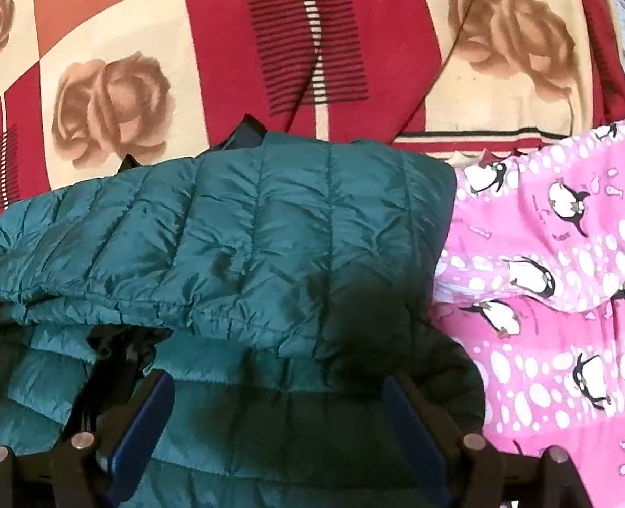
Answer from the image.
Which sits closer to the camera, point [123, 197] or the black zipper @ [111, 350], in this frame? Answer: black zipper @ [111, 350]
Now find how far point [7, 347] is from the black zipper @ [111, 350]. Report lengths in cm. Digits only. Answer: 12.7
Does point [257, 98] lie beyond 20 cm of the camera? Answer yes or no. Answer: yes
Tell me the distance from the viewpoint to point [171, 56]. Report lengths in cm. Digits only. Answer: 28.4
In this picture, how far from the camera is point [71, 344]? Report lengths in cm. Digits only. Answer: 17.3
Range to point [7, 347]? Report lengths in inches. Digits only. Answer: 6.6
